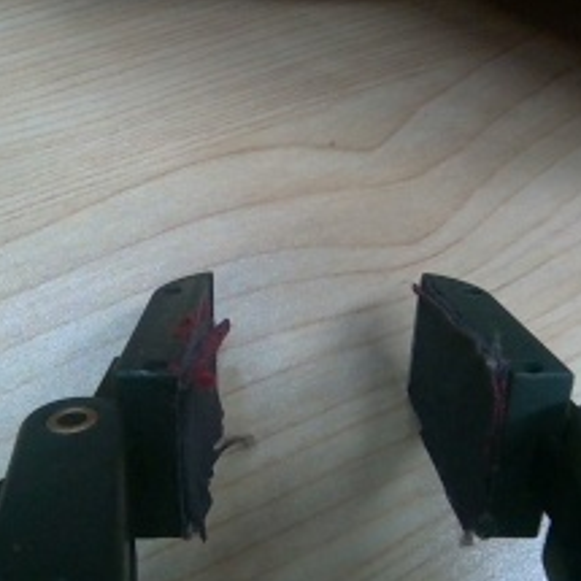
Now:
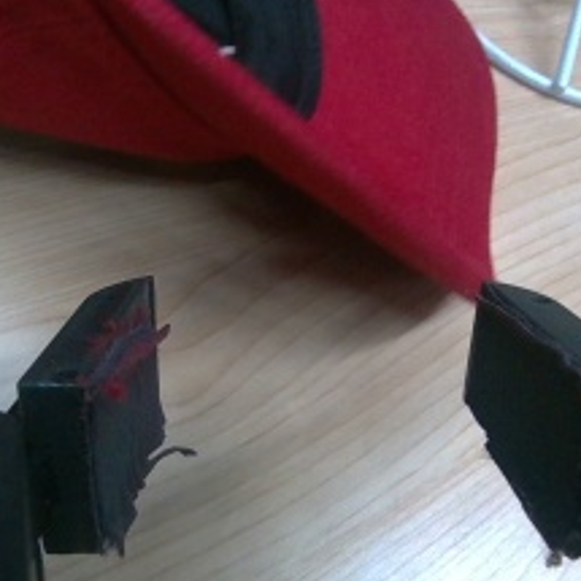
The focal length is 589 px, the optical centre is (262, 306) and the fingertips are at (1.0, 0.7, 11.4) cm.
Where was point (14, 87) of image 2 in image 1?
out of view
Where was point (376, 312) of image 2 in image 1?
out of view
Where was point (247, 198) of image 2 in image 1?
[466, 9]
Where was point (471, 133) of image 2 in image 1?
out of view
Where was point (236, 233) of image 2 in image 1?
[457, 49]
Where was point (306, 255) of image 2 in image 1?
[551, 69]
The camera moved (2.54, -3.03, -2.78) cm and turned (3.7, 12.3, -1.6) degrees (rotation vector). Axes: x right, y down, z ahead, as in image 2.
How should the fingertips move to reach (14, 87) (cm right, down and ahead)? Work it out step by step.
Same point in image 1: out of view, so can't triangulate
Depth ≈ 15.2 cm
Right of the camera = (x − centre x) × depth ÷ focal length = (14 − 262) × 15.2 ÷ 589 = -6.4 cm
Down from the camera = (y − centre y) × depth ÷ focal length = (87 − 306) × 15.2 ÷ 589 = -5.7 cm
From the fingertips = (right, down, depth) − fingertips = (-6.4, -5.7, 15.2) − (1.0, 0.7, 11.4) = (-7.4, -6.4, 3.8) cm
Between the fingers? no
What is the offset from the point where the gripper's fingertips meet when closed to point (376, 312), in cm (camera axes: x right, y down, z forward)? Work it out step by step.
Same point in image 1: out of view, so can't triangulate
Depth ≈ 18.0 cm
Right of the camera = (x − centre x) × depth ÷ focal length = (376 − 262) × 18.0 ÷ 589 = 3.5 cm
Down from the camera = (y − centre y) × depth ÷ focal length = (312 − 306) × 18.0 ÷ 589 = 0.2 cm
From the fingertips = (right, down, depth) − fingertips = (3.5, 0.2, 18.0) − (1.0, 0.7, 11.4) = (2.5, -0.5, 6.6) cm
Between the fingers? no
